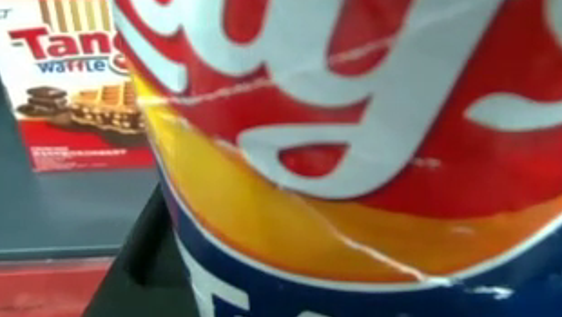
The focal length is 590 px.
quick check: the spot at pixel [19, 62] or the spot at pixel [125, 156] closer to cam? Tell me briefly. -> Should be the spot at pixel [19, 62].
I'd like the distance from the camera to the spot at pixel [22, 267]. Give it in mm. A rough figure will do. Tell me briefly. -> Maybe 328 mm.
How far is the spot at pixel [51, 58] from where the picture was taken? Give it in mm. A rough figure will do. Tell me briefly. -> 297 mm from the camera.
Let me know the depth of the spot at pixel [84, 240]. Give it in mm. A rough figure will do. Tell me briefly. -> That's 342 mm.
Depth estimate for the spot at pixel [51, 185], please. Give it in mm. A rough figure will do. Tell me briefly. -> Roughly 361 mm.
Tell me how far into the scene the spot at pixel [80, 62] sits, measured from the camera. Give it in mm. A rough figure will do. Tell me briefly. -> Depth: 301 mm.
